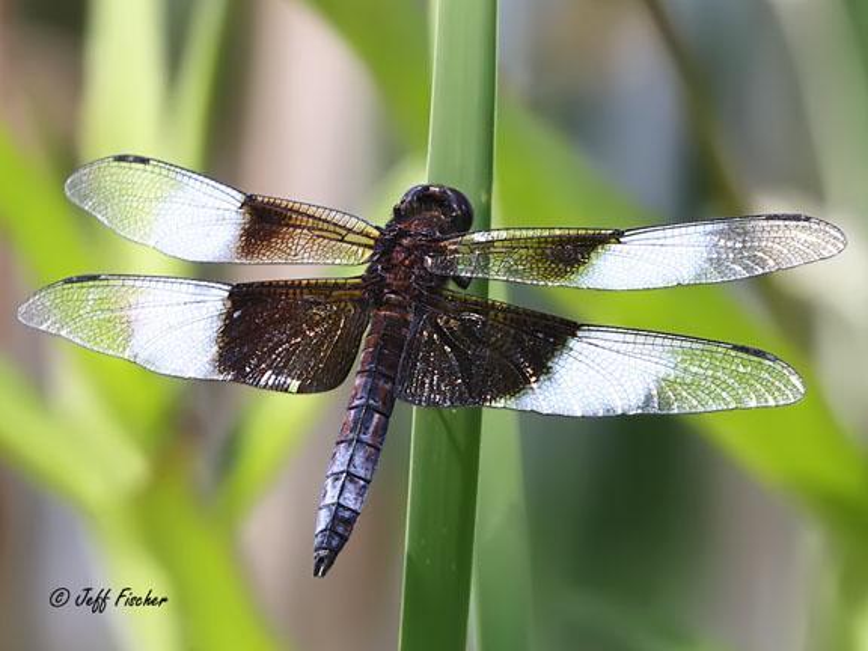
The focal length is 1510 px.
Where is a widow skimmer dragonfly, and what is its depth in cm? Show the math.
Position in the image: (410, 312)
Endpoints: (36, 294), (802, 385)
Apparent size = √((802 - 36)² + (385 - 294)²) = 771 px
Physical size ≈ 7.5 cm
Distance from the camera = focal length · physical size / apparent size = 1510 · 7.5 / 771 = 14.7 cm
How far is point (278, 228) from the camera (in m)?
0.159
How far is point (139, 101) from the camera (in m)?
0.192
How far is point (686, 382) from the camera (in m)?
0.135
